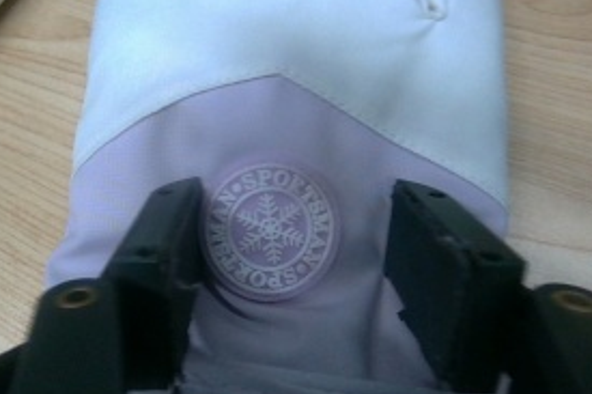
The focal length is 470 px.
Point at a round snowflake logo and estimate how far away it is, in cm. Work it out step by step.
Position in the image: (270, 229)
Edge pixels: (271, 164), (271, 298)
Size in the image = 298 - 164 = 134 px
Physical size ≈ 2.5 cm
Distance = focal length * physical size / size in the image = 470 * 2.5 / 134 = 8.8 cm
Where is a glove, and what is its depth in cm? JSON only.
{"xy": [296, 72], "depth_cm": 10.4}
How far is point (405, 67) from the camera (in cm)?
10.9
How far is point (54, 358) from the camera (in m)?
0.055
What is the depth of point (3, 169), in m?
0.143
